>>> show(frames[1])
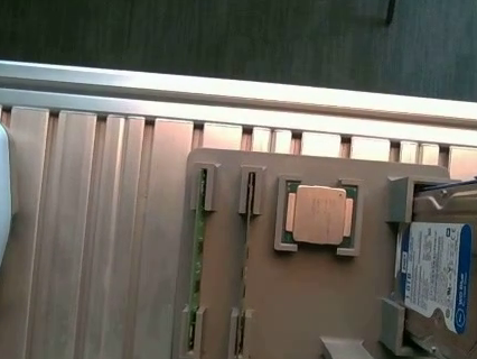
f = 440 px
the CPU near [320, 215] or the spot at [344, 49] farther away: The spot at [344, 49].
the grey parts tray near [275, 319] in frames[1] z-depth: 0.34 m.
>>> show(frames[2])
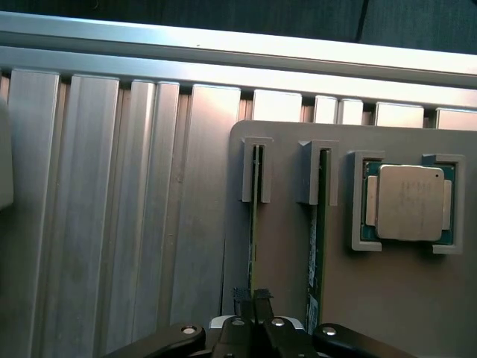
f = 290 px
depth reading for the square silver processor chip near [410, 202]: 0.17 m.
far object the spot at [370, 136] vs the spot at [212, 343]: The spot at [370, 136].
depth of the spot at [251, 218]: 0.18 m.
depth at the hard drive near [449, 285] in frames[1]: 0.24 m.
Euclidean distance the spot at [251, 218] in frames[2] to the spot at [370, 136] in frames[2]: 0.09 m.
